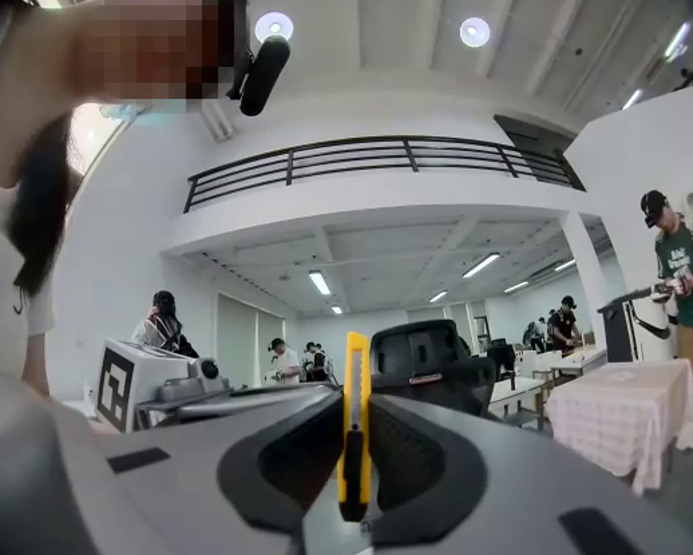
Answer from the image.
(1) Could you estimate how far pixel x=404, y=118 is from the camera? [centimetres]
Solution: Pixel x=404, y=118 sits about 260.1 centimetres away.
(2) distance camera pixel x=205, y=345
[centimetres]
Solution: The depth is 259.1 centimetres.
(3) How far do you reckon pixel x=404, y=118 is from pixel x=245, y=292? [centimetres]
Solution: It comes to 410.7 centimetres.
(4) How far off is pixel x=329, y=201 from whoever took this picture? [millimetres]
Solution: 1916 millimetres or so.
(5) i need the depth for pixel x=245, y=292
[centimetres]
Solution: Depth: 384.4 centimetres.
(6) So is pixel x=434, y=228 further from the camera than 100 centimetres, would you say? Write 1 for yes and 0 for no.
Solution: 1
